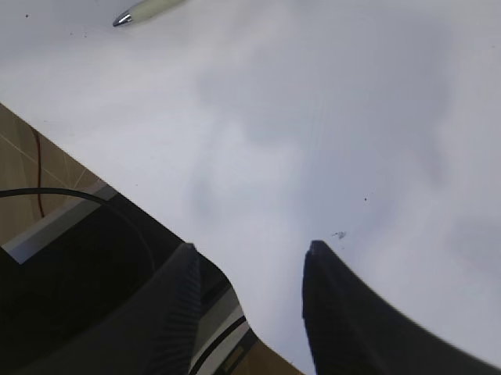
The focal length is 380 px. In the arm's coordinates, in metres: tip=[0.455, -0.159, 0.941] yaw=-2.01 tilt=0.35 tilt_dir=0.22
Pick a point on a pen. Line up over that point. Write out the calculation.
Pen: at (139, 12)
Going straight down, the gripper lands at: (291, 177)
Offset right in the image ~ -0.109 m
Offset up in the image ~ 0.115 m
Image right, in the arm's axes = (cos(yaw), sin(yaw)) = (cos(-2.01), sin(-2.01)) = (-0.425, -0.905)
Image up, in the arm's axes = (-sin(yaw), cos(yaw)) = (0.905, -0.425)
Move = offset right * image right + offset up * image up = -0.109 * (-0.425, -0.905) + 0.115 * (0.905, -0.425) = (0.150, 0.050) m
New position = tip + move = (0.455, -0.159) + (0.150, 0.050) = (0.605, -0.109) m
Length of the move = sqrt(0.150**2 + 0.050**2) = 0.158 m
Lined up already (within 0.02 m)? 0.158 >= 0.02, so no
